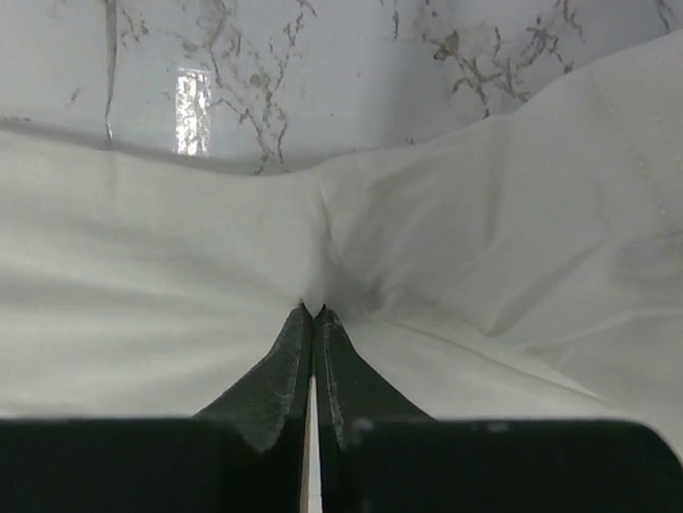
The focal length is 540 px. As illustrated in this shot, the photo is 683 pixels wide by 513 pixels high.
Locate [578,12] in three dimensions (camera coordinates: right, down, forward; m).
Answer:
(0.052, -0.053, 0.117)

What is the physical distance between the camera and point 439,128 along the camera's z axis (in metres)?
0.129

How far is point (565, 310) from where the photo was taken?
13.9 cm

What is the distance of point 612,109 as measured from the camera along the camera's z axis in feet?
0.400

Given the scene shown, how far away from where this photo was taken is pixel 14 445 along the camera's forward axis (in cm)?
3.3

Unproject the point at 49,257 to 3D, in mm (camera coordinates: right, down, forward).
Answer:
(-82, 0, 146)

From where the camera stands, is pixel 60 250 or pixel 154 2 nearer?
pixel 154 2

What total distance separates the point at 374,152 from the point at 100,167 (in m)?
0.072

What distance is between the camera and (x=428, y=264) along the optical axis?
0.451ft

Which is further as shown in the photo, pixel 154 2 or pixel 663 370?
pixel 663 370

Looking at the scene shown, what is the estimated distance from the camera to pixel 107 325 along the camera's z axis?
15.4cm

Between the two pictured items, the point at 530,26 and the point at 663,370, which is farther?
the point at 663,370

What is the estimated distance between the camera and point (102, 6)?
12.1 cm

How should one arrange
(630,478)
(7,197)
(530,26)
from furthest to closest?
(7,197) > (530,26) > (630,478)

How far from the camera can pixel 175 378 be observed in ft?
0.530

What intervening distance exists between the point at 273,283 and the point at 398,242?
35 millimetres

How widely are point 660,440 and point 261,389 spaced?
6.5 centimetres

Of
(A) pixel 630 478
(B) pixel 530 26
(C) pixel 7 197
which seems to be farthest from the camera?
(C) pixel 7 197

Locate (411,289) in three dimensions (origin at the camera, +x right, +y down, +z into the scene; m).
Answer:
(0.018, 0.009, 0.141)

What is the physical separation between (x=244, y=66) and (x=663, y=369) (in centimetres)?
13.4

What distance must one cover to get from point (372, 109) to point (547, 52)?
0.041 metres

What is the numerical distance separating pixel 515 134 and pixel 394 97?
0.030 metres

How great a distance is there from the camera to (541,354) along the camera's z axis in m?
0.146
